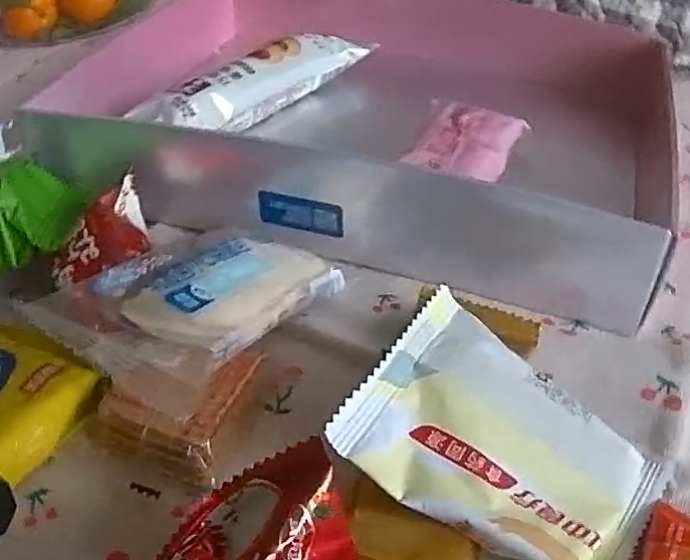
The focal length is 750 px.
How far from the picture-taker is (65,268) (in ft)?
0.772

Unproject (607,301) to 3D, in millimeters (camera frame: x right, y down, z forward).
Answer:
(88, 5, 243)

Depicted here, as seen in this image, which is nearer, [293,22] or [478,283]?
[478,283]

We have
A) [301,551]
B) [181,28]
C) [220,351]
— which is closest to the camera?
[301,551]

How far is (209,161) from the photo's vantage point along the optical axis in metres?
0.264

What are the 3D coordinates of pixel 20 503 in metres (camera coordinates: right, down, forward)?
(-0.091, 0.059, 0.188)

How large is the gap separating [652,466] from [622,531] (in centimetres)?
2.9

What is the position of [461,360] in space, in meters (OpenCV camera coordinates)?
(0.031, 0.021, 0.195)

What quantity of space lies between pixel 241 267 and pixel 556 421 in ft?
0.318

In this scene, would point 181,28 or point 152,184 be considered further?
point 181,28

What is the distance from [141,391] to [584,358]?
0.457 feet

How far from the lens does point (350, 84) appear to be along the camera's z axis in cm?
38.6

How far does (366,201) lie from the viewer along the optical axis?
0.826ft

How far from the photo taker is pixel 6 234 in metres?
0.242

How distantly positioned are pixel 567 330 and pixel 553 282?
0.68 inches

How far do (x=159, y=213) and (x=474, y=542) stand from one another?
17.8cm

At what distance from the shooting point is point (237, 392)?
19.8 centimetres

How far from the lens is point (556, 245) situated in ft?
0.775

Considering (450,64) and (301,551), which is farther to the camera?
(450,64)

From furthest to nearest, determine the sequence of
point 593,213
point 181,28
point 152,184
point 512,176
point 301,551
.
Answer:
point 181,28 → point 512,176 → point 152,184 → point 593,213 → point 301,551

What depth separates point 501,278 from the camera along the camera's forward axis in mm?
251

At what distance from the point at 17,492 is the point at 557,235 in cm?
18.1

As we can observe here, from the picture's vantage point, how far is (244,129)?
1.139 ft
